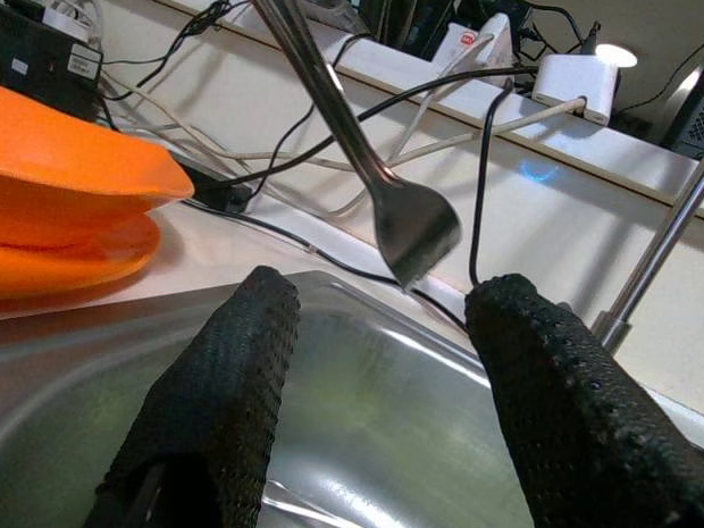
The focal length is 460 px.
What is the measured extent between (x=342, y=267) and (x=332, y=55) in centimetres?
23.6

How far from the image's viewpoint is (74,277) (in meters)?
0.231

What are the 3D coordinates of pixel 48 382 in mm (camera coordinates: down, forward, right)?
(44, 172, -114)

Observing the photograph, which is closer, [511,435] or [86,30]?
[511,435]

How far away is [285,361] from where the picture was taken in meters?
0.095

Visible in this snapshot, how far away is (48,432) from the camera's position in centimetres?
17.1

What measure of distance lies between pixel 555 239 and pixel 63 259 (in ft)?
1.369

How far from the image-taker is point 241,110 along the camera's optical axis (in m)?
0.576

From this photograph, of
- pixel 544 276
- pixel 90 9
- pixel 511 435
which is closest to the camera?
pixel 511 435

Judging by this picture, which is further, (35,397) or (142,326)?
(142,326)

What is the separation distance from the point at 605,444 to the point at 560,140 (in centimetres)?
42.0

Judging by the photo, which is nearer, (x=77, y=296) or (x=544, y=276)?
(x=77, y=296)

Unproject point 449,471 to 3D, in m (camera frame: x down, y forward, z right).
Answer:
(0.180, 0.395, 0.084)

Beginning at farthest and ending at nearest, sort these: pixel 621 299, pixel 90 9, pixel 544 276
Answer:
pixel 90 9, pixel 544 276, pixel 621 299

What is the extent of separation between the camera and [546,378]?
71 mm

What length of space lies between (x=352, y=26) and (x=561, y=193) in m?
0.282

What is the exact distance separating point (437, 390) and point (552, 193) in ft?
0.745

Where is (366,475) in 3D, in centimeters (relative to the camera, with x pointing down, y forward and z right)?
(19.0, 41.1, 1.3)

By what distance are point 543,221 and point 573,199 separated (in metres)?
0.036

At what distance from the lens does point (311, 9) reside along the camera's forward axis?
47.2 cm

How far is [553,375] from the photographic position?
69mm

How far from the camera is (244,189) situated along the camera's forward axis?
54.2 centimetres

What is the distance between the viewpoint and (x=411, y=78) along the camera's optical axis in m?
0.466
